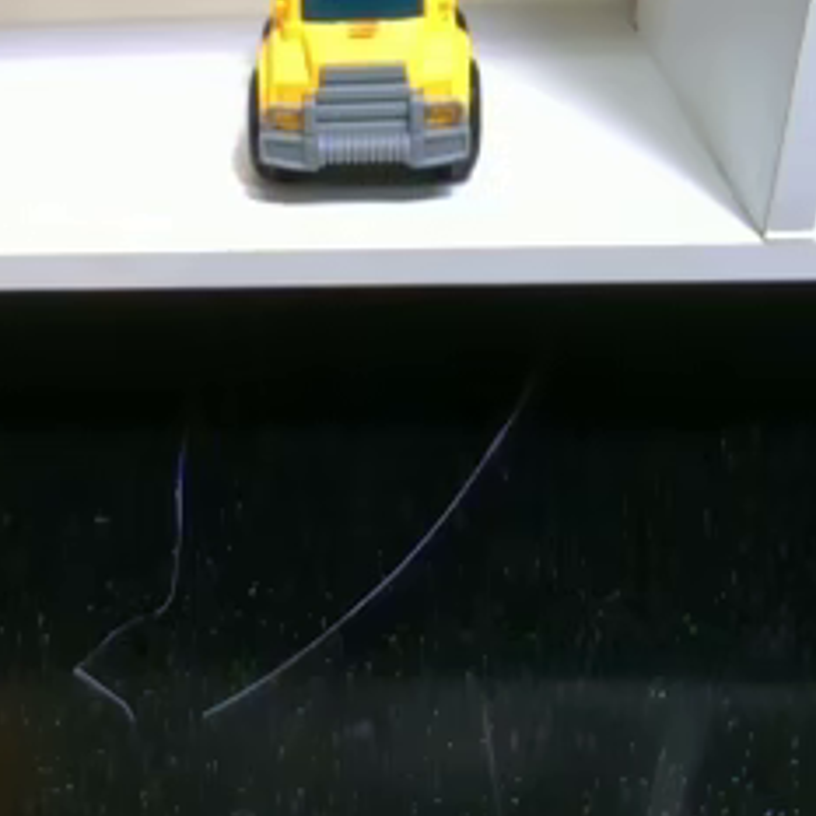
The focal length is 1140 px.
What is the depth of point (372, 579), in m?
0.33
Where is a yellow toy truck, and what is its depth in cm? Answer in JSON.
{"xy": [365, 78], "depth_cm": 30.7}
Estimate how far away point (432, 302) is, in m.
0.46
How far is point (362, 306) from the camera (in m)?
0.46
